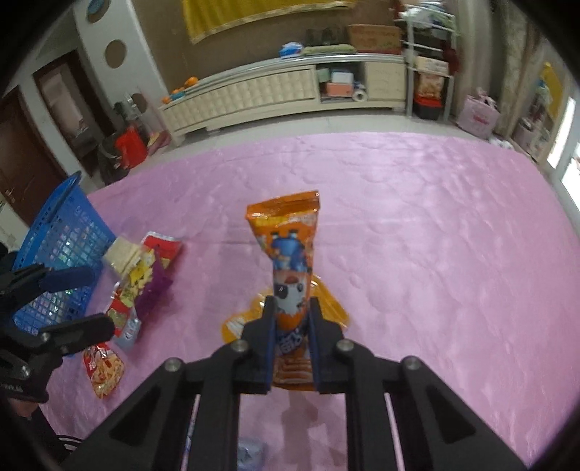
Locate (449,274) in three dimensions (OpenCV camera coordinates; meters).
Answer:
(0.140, 0.024, 0.159)

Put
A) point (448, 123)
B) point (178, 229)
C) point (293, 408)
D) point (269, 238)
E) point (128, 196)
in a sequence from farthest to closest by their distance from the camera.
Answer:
point (448, 123)
point (128, 196)
point (178, 229)
point (293, 408)
point (269, 238)

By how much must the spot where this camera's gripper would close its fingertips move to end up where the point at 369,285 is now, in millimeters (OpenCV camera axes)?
(63, -5, 42)

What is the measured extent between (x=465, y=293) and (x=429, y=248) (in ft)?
0.181

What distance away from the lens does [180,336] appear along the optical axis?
174 millimetres

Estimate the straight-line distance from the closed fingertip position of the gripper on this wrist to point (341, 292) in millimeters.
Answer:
58

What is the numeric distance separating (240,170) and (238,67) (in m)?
1.521

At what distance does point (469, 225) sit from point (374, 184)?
0.390ft

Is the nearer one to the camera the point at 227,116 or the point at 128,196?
the point at 128,196

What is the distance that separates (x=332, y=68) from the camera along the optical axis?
104.5cm

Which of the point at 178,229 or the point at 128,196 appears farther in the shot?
the point at 128,196

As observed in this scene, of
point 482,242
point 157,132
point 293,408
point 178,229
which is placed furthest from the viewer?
point 157,132

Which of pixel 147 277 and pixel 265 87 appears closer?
pixel 147 277

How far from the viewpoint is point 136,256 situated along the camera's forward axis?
0.215m

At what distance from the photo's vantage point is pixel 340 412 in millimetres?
121

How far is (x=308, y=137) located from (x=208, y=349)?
31.3 cm

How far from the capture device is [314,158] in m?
0.279

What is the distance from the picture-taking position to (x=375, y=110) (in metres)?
1.226

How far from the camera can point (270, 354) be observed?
76 millimetres

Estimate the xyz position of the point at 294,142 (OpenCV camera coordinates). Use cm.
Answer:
(0.4, -15.9, 31.2)

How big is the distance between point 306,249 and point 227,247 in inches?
5.54

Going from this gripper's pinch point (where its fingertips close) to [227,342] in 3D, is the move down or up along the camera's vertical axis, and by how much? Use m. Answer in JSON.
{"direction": "down", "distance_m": 0.041}

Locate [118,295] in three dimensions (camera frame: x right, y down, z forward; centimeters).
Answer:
(-20.5, 5.8, 20.0)

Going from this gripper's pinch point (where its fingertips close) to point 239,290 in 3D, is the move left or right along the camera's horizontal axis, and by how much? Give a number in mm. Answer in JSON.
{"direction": "left", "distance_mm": 48}

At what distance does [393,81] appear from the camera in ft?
3.290

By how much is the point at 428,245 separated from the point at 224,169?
28.6 cm

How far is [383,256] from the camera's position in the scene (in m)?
0.183
